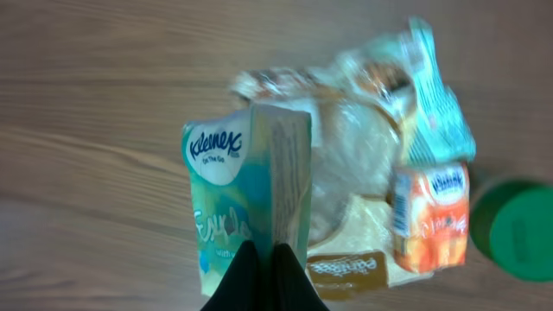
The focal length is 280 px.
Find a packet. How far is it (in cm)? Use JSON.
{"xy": [430, 190], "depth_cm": 19.2}
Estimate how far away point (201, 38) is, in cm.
25.9
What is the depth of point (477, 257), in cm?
27.0
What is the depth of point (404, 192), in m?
0.197
